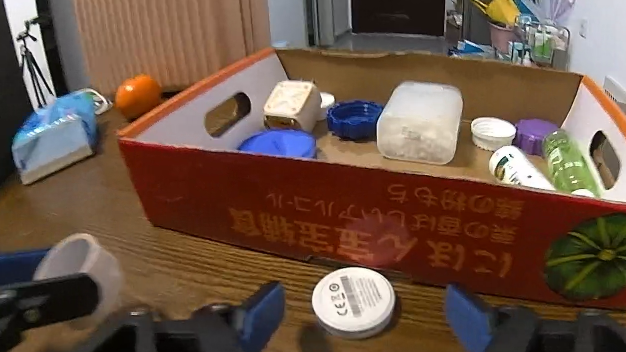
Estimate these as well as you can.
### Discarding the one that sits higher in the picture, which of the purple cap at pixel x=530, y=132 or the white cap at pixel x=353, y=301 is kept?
The white cap

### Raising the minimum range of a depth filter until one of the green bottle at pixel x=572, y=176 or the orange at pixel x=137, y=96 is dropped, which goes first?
The green bottle

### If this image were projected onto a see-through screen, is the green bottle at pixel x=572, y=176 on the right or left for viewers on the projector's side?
Right

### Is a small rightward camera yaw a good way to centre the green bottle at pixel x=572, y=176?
Yes

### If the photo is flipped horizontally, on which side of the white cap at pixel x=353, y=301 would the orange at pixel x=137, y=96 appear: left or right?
Right

